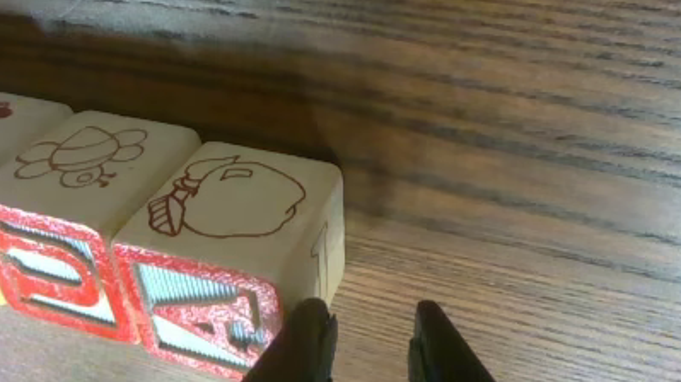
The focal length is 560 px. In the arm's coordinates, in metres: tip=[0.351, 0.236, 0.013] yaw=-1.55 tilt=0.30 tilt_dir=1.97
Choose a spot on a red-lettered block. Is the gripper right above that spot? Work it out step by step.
Red-lettered block: at (48, 208)
Going straight down, the gripper lands at: (396, 242)
Error right in the picture ≈ -0.054 m
Error up in the picture ≈ 0.018 m
Picture right, in the arm's axes = (cos(yaw), sin(yaw)) = (cos(-1.55), sin(-1.55)) = (0.021, -1.000)
Picture up, in the arm's axes = (-sin(yaw), cos(yaw)) = (1.000, 0.021)
Move = error right × picture right + error up × picture up = -0.054 × (0.021, -1.000) + 0.018 × (1.000, 0.021) = (0.017, 0.054) m
Target = tip + move = (0.351, 0.236) + (0.017, 0.054) = (0.368, 0.290) m
Length of the move = √(0.017² + 0.054²) = 0.057 m
Lined up (within 0.02 m)? 0.057 ≥ 0.02, so no
